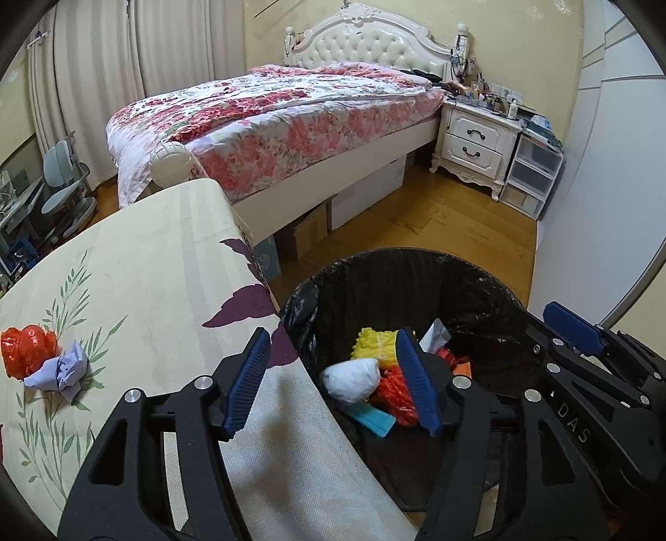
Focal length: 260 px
Between the spot at (395, 470) and the spot at (282, 109), the one that lies farther from the camera is the spot at (282, 109).
The camera sees the spot at (292, 301) at a depth of 9.0 inches.
The camera depth at the spot at (159, 215) is 8.9 inches.
The range from the camera to the spot at (215, 102) is 24.5 inches.
